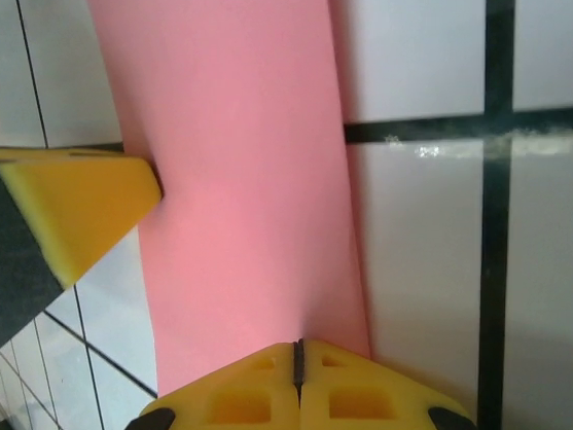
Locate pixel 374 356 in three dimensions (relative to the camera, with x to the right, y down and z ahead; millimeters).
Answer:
(18, 29, 84)

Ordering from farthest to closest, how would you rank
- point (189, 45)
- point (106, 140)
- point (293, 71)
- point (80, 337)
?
point (80, 337)
point (106, 140)
point (189, 45)
point (293, 71)

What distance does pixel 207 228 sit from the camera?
11.5 centimetres

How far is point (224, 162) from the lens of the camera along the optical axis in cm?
10.4

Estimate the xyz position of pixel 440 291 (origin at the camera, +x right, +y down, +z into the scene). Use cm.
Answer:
(2.7, 1.3, 7.1)

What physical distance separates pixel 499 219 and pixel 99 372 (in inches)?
8.41

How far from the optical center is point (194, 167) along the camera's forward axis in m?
0.113

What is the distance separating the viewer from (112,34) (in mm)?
129

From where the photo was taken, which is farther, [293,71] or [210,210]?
[210,210]

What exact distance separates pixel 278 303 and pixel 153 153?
2.48 inches

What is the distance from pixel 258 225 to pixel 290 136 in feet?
0.080

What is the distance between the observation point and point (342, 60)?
0.075m

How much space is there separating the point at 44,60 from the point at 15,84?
47mm

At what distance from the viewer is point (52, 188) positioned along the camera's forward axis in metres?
0.102

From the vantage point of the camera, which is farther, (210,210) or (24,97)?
(24,97)

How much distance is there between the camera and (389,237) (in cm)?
7.6

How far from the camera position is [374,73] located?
0.232 feet

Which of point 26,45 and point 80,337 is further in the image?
point 80,337

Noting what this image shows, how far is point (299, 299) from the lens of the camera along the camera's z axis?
9.4cm

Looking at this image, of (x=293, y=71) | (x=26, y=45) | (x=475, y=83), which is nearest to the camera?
(x=475, y=83)

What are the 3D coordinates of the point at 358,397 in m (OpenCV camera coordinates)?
(0.013, 0.032, 0.071)

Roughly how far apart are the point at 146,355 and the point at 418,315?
0.127m

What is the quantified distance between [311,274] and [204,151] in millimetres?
45
